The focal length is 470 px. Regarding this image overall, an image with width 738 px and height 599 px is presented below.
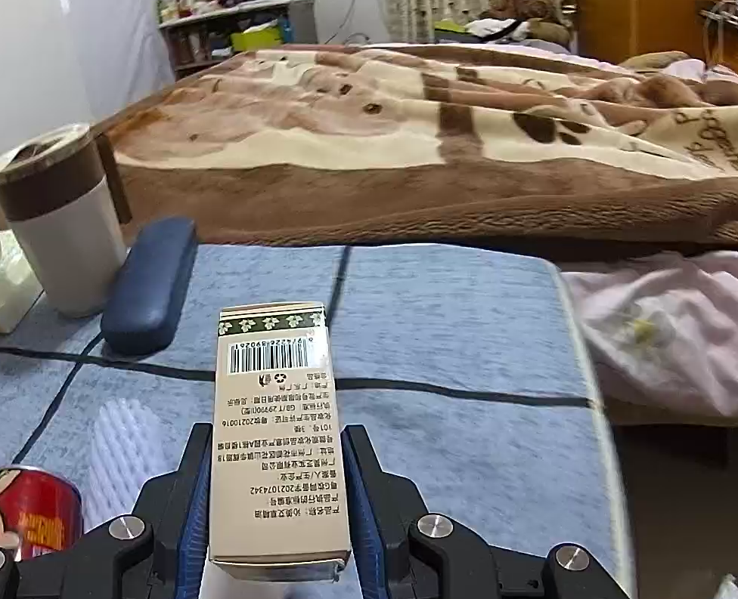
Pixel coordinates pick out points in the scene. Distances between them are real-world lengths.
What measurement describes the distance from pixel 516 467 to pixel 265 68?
1278 millimetres

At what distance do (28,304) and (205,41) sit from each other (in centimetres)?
224.6

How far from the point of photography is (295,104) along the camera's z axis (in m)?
0.88

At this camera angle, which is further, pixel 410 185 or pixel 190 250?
pixel 410 185

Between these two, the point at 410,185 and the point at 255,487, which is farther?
the point at 410,185

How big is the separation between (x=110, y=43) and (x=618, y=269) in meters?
2.09

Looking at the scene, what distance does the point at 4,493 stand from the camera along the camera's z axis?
0.14m

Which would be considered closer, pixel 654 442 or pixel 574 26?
pixel 654 442

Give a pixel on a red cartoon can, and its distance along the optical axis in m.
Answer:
(27,516), 0.134 m

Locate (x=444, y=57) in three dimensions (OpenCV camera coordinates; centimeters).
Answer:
(27.9, -78.5, 137.3)

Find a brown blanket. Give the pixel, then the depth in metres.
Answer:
(511,149), 0.664 metres

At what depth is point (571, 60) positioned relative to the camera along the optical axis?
1215 millimetres

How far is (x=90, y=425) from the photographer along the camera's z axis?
0.744 ft

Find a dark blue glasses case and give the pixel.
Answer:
(148, 293)

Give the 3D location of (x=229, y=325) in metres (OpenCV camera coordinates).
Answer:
(-0.038, 0.007, 0.122)

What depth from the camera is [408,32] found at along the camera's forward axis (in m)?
2.17

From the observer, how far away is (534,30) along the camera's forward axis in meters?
1.90

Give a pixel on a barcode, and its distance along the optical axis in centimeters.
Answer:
(275, 356), 11.5 centimeters

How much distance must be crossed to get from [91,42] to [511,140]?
1751 mm

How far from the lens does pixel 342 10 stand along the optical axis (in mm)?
2201

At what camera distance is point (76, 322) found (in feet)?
0.98
